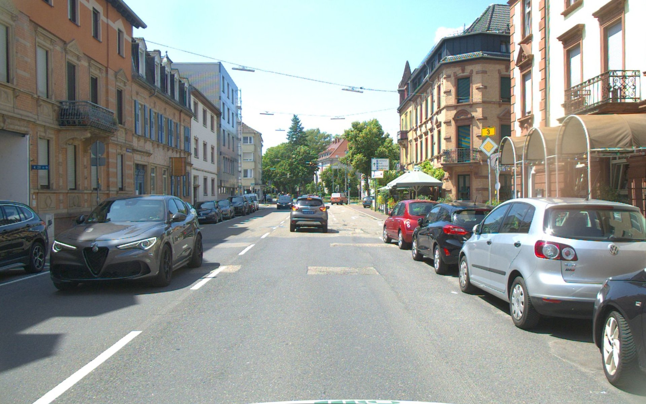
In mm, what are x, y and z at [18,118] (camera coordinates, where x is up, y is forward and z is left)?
(2570, 18215, 10391)

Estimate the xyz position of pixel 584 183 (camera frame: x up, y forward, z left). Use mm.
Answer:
(532, 20489, -9652)

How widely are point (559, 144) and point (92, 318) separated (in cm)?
1401

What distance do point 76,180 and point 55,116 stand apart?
128 inches

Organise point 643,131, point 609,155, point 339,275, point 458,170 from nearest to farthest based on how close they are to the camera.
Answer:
1. point 339,275
2. point 643,131
3. point 609,155
4. point 458,170

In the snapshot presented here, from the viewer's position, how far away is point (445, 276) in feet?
35.7

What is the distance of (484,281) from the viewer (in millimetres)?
8415

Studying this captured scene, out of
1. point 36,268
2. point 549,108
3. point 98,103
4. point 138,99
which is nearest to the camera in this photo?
point 36,268

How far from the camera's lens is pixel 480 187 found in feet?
129

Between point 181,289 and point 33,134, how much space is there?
13688 millimetres

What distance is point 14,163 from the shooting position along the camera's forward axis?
19.0 metres

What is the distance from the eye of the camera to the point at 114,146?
27.4 meters

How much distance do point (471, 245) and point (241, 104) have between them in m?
66.0

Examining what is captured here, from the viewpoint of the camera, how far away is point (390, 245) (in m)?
18.2

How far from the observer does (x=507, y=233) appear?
7.36 meters

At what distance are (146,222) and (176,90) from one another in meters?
31.6

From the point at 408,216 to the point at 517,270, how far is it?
1005 centimetres

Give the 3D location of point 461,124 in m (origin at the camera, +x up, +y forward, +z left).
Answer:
(5.22, 40.20, -9.88)

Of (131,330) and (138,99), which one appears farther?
(138,99)

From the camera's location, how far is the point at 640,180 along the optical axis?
16.1m

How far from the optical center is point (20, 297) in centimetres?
892

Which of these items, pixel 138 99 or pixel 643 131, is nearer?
pixel 643 131
